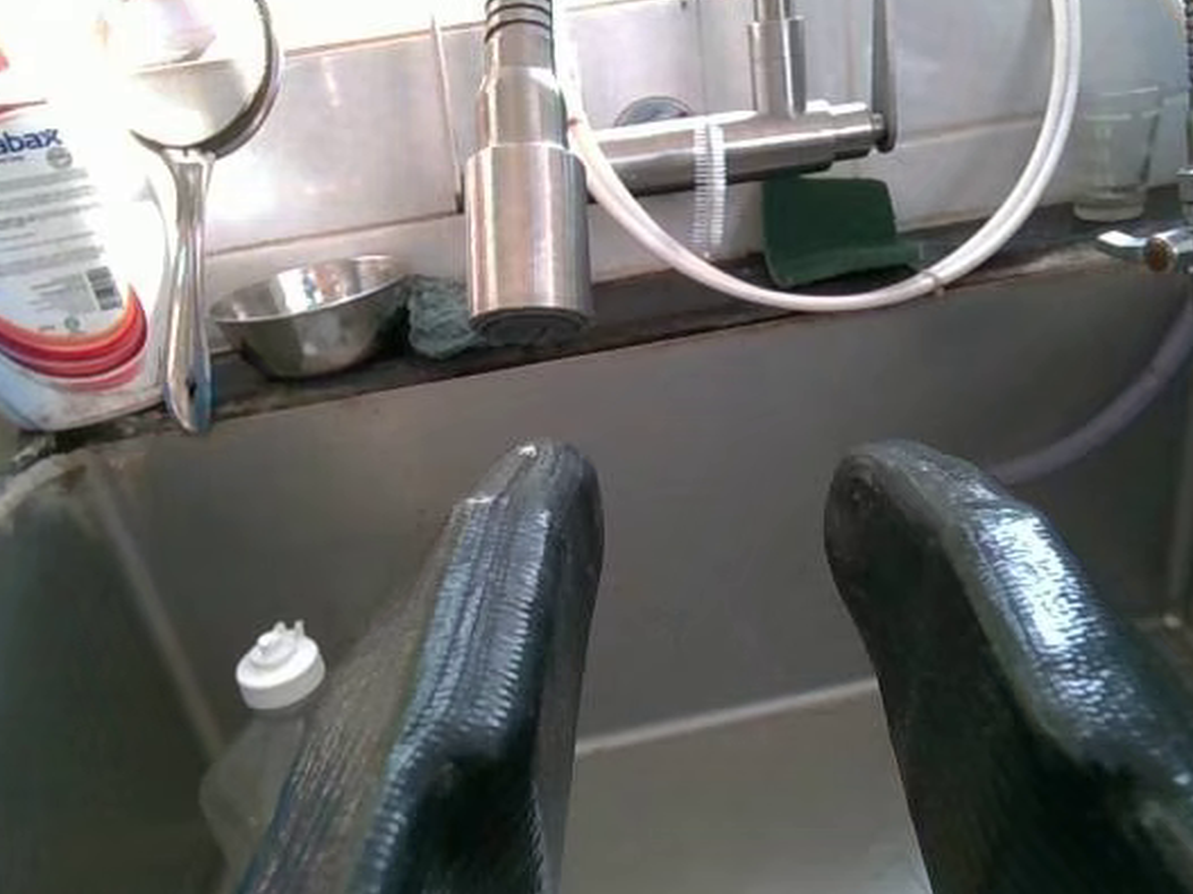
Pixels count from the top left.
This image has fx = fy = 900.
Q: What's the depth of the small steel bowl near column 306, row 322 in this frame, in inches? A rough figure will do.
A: roughly 15 inches
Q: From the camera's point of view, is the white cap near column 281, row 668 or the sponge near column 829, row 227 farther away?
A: the sponge
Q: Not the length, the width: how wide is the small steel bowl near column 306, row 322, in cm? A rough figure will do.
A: roughly 7 centimeters
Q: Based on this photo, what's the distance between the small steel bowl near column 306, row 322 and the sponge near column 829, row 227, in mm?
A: roughly 240 millimeters
